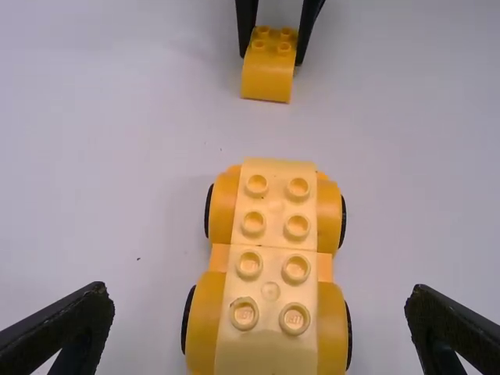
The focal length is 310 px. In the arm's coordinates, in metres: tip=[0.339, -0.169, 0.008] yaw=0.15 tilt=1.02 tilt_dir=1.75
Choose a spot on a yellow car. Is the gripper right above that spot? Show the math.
Yellow car: at (269, 270)
Spot straight below the gripper: (259, 305)
Error right in the image ≈ 0.004 m
Error up in the image ≈ 0.012 m
Image right, in the arm's axes = (cos(yaw), sin(yaw)) = (cos(0.15), sin(0.15)) = (0.989, 0.149)
Image up, in the arm's axes = (-sin(yaw), cos(yaw)) = (-0.149, 0.989)
Move = error right × image right + error up × image up = 0.004 × (0.989, 0.149) + 0.012 × (-0.149, 0.989) = (0.002, 0.012) m
Goal = tip + move = (0.339, -0.169) + (0.002, 0.012) = (0.341, -0.157) m
Length of the move = √(0.002² + 0.012²) = 0.012 m
Lined up (within 0.02 m)? 0.012 < 0.02, so yes
